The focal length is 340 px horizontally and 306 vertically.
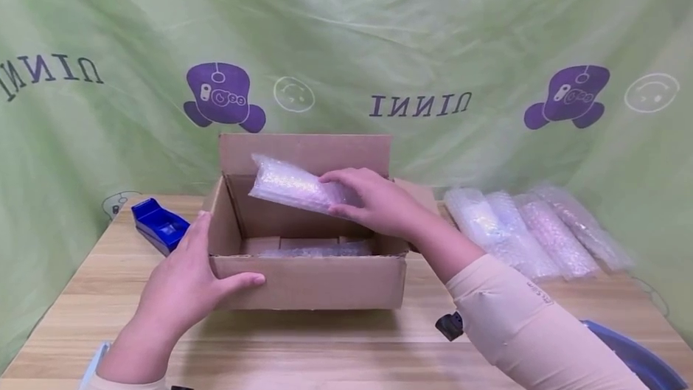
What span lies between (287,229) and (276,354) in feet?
0.782

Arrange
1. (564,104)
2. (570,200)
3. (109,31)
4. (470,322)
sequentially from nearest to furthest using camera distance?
1. (470,322)
2. (109,31)
3. (564,104)
4. (570,200)

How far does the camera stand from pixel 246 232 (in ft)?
2.089

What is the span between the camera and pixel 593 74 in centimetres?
61.3

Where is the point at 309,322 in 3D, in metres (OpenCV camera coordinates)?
(-0.060, 0.228, 0.549)

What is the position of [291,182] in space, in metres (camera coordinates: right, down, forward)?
(-0.075, -0.018, 0.464)

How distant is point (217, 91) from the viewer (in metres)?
0.548

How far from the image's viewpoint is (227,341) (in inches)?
20.00

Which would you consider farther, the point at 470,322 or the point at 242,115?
the point at 242,115

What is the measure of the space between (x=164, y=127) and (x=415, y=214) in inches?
19.60

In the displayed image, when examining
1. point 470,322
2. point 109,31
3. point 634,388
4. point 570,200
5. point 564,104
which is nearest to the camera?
point 634,388

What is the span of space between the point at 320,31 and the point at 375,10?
0.080m

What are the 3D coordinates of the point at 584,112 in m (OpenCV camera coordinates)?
(0.441, -0.169, 0.658)

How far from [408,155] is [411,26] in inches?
10.44

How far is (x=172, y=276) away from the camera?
14.47 inches

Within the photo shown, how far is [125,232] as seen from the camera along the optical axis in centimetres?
65.5

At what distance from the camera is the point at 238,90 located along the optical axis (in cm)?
55.7

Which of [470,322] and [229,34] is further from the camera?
[229,34]

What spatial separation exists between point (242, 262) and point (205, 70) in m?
0.337

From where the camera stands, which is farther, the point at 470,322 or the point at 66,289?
the point at 66,289

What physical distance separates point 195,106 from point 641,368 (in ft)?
2.485

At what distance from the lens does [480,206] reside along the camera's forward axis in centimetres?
71.1

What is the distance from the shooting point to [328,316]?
0.562 m
